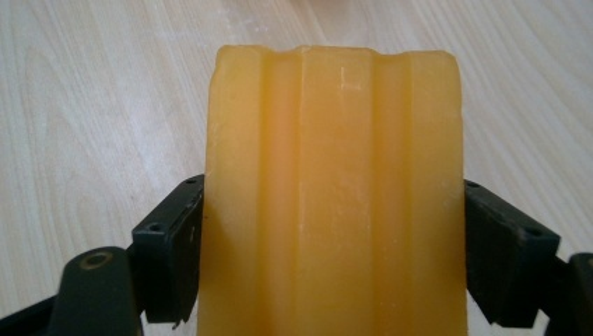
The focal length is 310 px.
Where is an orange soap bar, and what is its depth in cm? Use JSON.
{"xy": [329, 189], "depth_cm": 7.7}
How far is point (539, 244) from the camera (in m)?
0.062
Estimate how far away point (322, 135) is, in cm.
7.8
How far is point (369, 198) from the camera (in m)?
0.078
